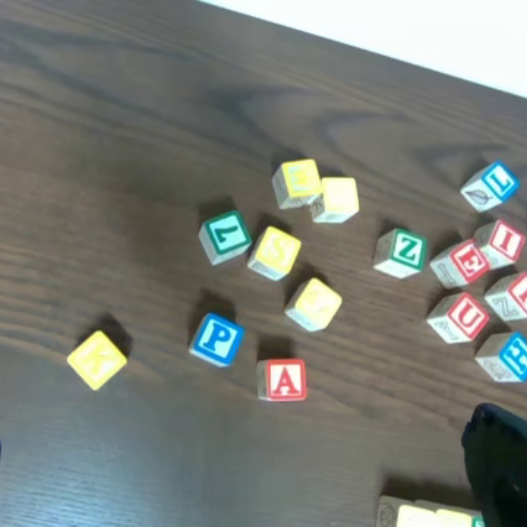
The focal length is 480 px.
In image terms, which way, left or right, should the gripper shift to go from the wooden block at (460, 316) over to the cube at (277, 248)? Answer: Left
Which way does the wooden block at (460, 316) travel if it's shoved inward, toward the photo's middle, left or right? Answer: Left
